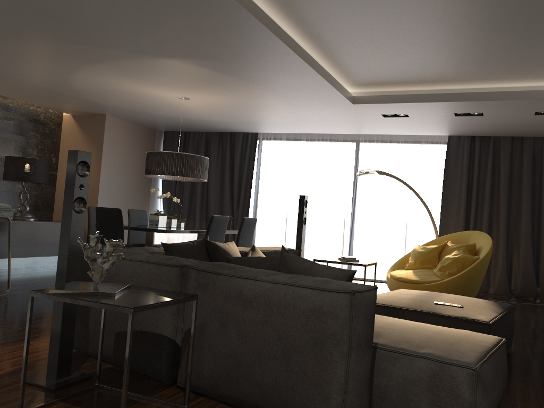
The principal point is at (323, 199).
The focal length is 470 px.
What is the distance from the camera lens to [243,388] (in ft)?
7.45

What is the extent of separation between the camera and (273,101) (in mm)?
6127

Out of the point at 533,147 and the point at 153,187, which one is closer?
the point at 533,147

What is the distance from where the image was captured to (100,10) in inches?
144

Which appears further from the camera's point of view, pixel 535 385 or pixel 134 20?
pixel 134 20

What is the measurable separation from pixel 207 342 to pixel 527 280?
6140 millimetres

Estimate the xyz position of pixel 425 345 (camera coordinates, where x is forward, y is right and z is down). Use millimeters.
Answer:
(2286, 500, 715)

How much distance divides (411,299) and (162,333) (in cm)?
187

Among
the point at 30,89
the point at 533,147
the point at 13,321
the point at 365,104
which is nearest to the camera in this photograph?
the point at 13,321

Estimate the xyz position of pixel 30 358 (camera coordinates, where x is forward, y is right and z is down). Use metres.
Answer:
(2.90, -1.82, 0.99)

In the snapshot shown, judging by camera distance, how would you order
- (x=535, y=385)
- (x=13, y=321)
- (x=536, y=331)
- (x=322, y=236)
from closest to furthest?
(x=535, y=385), (x=13, y=321), (x=536, y=331), (x=322, y=236)

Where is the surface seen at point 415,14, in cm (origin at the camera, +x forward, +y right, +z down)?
(376, 74, -149)

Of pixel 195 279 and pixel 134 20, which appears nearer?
pixel 195 279

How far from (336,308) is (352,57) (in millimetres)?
3381

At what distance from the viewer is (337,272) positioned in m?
2.49

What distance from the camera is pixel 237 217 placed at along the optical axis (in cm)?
876

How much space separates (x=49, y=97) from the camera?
6.80 metres

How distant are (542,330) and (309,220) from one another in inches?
179

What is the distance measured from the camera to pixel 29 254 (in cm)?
686

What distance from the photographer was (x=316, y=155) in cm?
860

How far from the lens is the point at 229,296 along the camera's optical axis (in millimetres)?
2388

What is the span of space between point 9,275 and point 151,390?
3245 mm

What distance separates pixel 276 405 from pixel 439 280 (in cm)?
356
